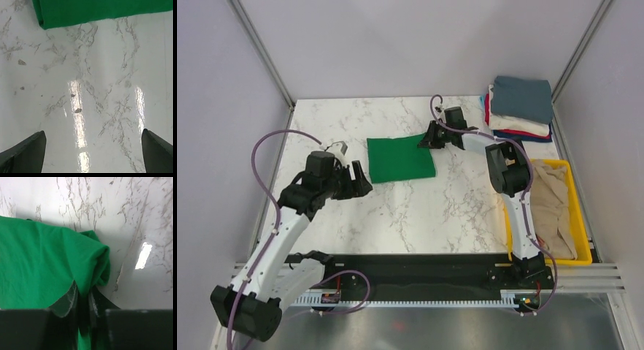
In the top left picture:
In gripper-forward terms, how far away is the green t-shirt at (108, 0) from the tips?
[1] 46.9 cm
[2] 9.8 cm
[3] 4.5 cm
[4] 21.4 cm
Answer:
[4]
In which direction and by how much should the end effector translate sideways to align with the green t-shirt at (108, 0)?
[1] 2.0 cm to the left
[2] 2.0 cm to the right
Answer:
[2]
